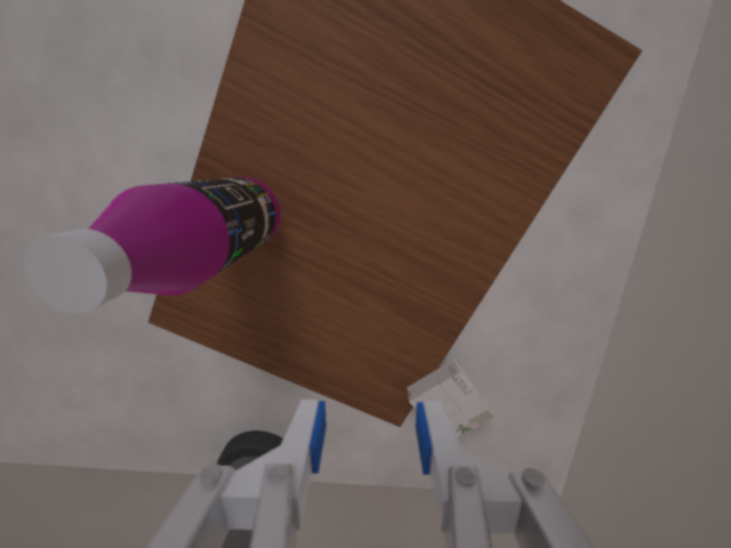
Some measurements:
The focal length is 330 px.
- TCP vertical move in camera frame for the bottle located at [153, 242]: up
- distance from fingertips to the box located at [452, 396]: 10 in
- EE-frame vertical error the point at [234, 140]: up: 3 in
- TCP correction for the point at [433, 195]: right: 2 in; up: 2 in
